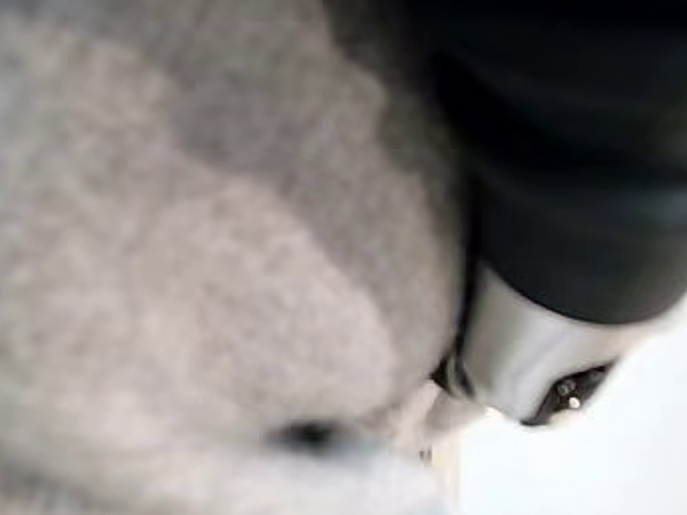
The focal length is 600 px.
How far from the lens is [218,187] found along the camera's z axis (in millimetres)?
67

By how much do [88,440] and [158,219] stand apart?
0.02 m

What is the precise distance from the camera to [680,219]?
0.209 feet

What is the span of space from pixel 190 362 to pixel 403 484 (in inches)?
1.34

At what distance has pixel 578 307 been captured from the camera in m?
0.07

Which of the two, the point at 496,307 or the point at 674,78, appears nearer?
the point at 674,78

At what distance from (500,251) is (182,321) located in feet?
0.13

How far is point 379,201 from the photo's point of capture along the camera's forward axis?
73mm

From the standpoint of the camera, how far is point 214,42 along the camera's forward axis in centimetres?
6.2

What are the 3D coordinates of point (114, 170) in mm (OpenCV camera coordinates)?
(-24, -9, 62)

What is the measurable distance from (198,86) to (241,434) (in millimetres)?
41

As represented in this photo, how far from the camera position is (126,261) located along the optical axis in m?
0.07

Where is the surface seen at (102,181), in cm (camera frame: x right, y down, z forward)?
(-2.5, -0.8, 6.1)

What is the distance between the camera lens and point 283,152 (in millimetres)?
69

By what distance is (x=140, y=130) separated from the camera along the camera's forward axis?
0.06 metres

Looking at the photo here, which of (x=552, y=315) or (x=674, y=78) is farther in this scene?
(x=552, y=315)

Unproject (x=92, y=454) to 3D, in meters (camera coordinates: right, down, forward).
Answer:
(-0.026, 0.021, 0.063)

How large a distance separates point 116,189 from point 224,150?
0.01 meters

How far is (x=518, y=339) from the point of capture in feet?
0.25
